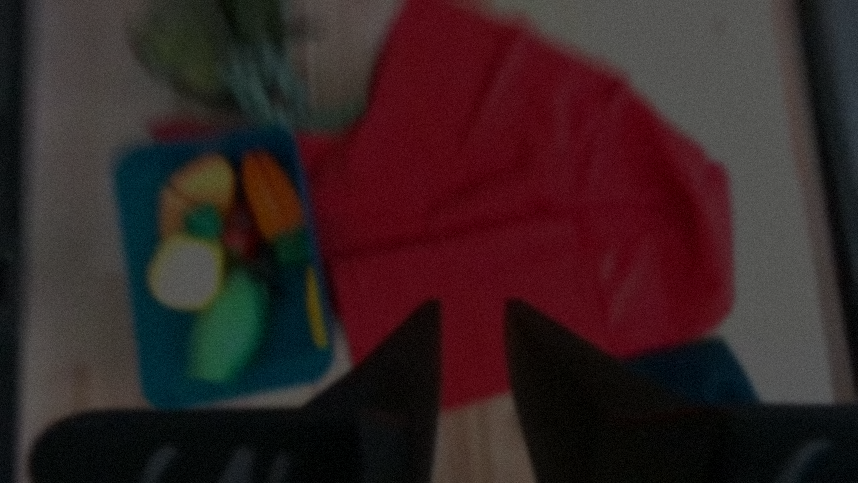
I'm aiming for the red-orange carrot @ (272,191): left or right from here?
Left, I think.
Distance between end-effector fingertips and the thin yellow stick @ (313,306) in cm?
Around 24.3 cm, I'd say.
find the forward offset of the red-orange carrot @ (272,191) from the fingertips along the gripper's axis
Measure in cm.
About 23.2 cm, forward only.
